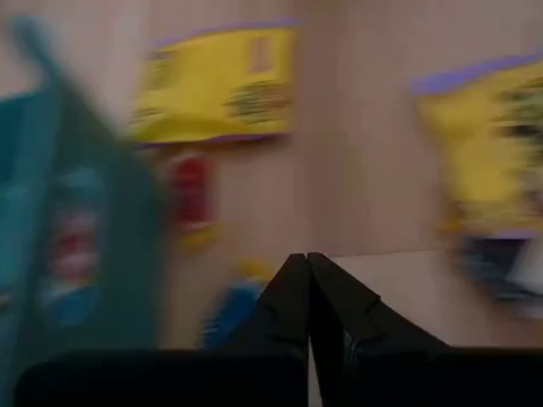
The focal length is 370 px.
- is point (463, 31) more distant from the lens than point (78, 336)
- yep
- distance camera point (535, 146)
[metres] Use a full sentence.
- The depth of point (535, 146) is 0.118 m.
- Straight-line distance, point (31, 219) to point (463, 31), in metres? Use a full sentence.
- Point (31, 219) and point (463, 31) are 0.175 m apart.
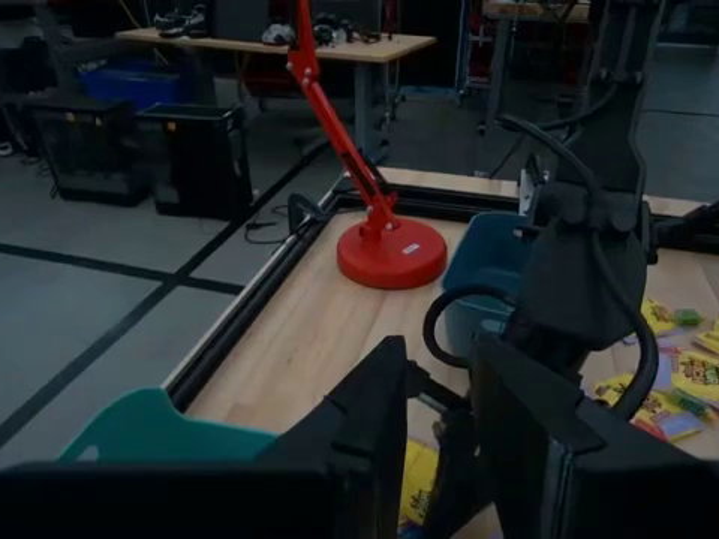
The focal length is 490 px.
- is point (208, 53) more distant from the lens than point (131, 324)
- yep
- distance camera point (682, 148)
[metres] Use a full sentence.
- The depth of point (682, 148) is 3.293 m.
- Straight-line distance, point (131, 324) to point (253, 139), in metres? Use a full sentence.
- Point (131, 324) and point (253, 139) are 2.041 m apart.
